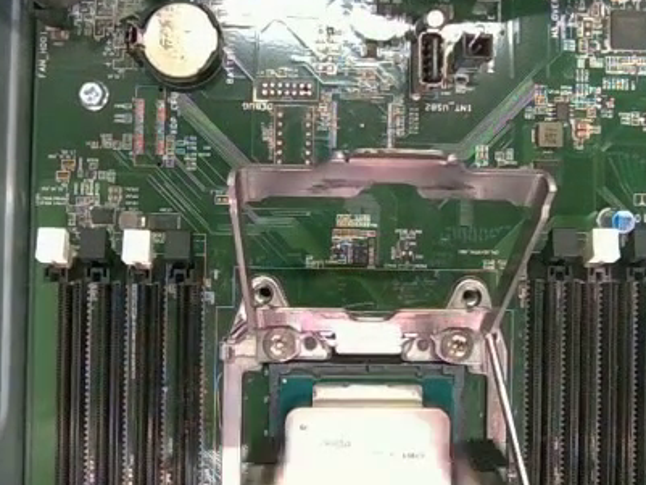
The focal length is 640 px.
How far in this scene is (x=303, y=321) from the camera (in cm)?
17.1

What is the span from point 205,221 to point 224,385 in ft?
0.15

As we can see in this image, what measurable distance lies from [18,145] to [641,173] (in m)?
0.17

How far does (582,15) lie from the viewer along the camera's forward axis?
0.17 meters

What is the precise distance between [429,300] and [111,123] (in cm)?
9.9

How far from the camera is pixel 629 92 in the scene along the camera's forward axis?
17.4 cm

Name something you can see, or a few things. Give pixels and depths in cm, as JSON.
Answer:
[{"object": "board", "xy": [308, 33], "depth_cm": 17.3}, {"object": "load plate", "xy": [387, 211], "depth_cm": 17.4}, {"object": "cpu", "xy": [361, 469], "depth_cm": 16.0}, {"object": "open socket", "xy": [294, 392], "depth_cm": 16.9}]

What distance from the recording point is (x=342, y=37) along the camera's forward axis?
173 millimetres

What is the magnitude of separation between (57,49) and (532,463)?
0.17 meters

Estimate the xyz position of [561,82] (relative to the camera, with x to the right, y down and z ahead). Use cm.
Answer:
(6.7, -4.5, 17.4)

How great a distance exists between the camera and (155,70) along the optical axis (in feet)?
0.55

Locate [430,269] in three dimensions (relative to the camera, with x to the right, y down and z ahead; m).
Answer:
(0.030, 0.007, 0.175)

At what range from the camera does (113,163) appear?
173mm

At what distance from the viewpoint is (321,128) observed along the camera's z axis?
0.17 metres

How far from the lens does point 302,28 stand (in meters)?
0.17
